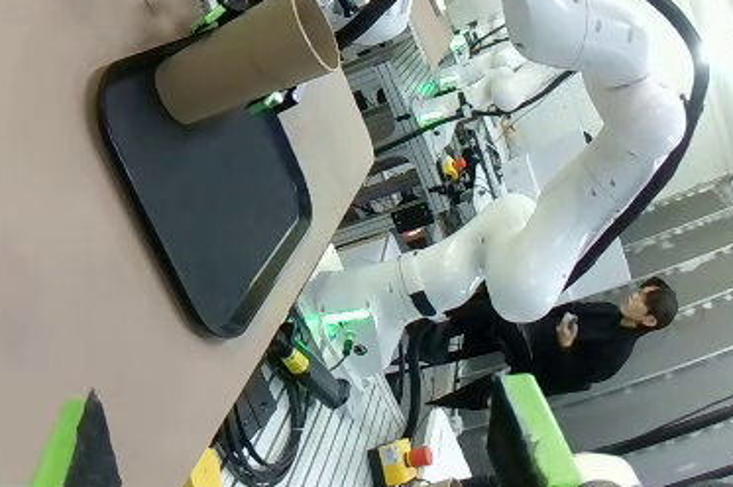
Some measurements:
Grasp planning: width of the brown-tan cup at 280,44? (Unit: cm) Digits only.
6.9
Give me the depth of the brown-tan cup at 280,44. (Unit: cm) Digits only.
60.2
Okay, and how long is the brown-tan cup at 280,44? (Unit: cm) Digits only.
16.8
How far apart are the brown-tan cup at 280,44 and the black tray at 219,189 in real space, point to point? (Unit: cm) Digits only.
16.9
